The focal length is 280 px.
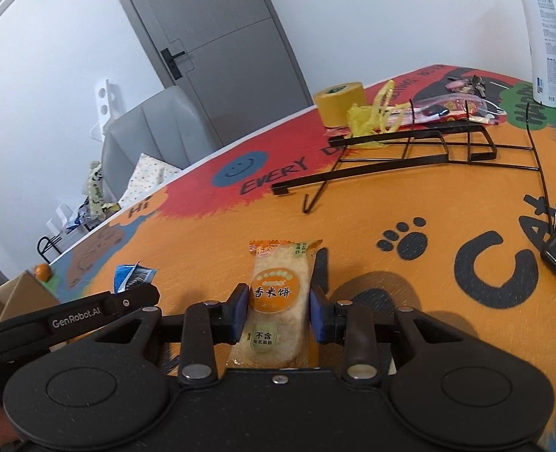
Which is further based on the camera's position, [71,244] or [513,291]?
[71,244]

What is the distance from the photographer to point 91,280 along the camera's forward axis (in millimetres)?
364

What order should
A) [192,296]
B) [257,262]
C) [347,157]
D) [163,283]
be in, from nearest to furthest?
1. [257,262]
2. [192,296]
3. [163,283]
4. [347,157]

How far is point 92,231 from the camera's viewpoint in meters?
0.533

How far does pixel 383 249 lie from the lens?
0.684 feet

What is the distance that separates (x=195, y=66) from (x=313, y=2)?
924mm

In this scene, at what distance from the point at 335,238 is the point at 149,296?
0.509 ft

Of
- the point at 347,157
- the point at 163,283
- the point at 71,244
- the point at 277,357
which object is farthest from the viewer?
the point at 71,244

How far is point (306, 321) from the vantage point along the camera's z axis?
12.5 cm

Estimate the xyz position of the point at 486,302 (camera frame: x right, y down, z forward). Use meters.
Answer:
(0.133, 0.049, 0.139)

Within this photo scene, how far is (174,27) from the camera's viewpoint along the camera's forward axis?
4.603 feet

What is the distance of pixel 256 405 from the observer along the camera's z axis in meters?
0.048

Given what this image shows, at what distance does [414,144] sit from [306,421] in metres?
0.321

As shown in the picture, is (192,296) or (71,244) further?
(71,244)

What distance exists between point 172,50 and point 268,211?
1.764 metres

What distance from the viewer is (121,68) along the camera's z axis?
144.3cm

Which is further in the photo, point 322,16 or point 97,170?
point 97,170

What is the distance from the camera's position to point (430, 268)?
0.581ft

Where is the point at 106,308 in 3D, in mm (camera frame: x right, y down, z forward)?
(-90, 43, 123)

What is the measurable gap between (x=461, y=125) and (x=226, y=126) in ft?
5.918

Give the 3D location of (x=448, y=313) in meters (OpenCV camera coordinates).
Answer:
(0.107, 0.055, 0.148)

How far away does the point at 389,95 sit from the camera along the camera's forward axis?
0.302 meters

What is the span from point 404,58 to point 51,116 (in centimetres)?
215.7
